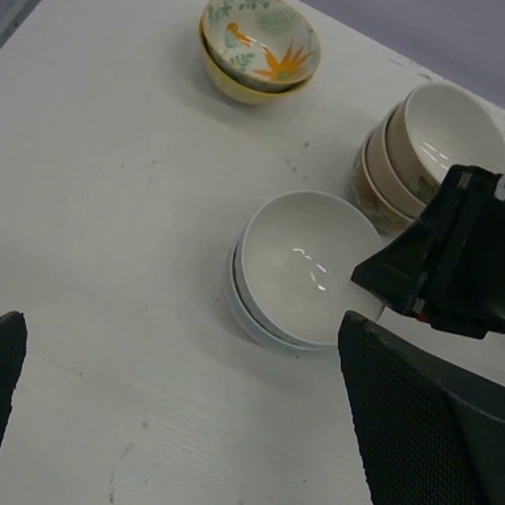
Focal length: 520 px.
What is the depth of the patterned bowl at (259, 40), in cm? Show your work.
True size ≈ 12.3 cm
Opposite edges: (209, 3), (310, 76)
Size in the image = √((310 − 209)² + (76 − 3)²) = 125 px
Depth = focal length × true size / size in the image = 520 × 12.3 / 125 = 51.2 cm
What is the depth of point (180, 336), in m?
0.421
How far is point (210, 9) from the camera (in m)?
0.501
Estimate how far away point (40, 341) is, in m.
0.390
